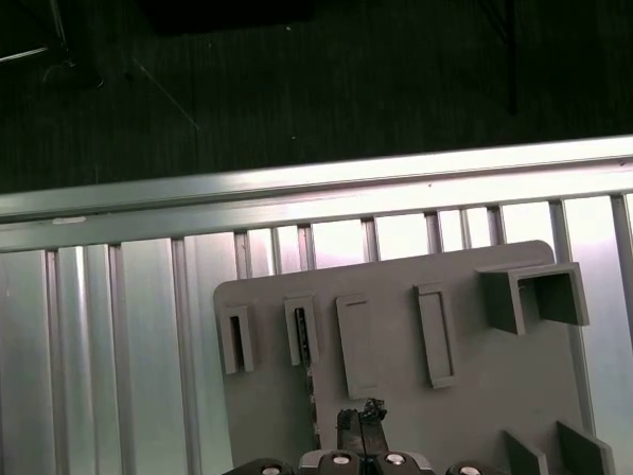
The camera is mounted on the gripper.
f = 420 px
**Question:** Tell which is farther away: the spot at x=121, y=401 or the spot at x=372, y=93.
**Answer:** the spot at x=372, y=93

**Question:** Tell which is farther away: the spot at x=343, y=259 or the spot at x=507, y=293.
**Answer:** the spot at x=343, y=259

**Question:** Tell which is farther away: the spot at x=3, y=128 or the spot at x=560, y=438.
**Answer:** the spot at x=3, y=128

